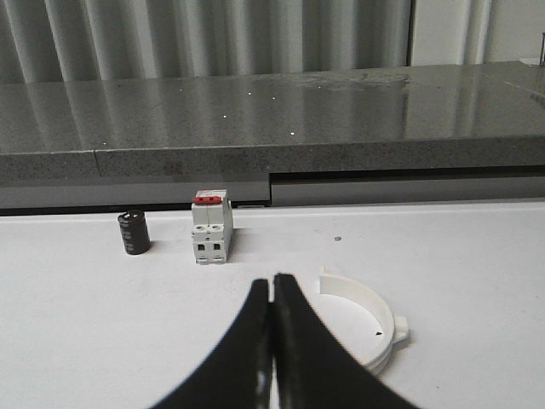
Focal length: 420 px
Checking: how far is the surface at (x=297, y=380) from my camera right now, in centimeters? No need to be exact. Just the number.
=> 7
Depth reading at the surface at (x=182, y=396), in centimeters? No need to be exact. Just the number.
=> 6
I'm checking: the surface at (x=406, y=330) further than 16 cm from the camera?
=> yes
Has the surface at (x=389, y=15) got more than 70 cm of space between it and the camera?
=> yes
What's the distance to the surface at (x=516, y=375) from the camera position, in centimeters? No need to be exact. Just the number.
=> 32
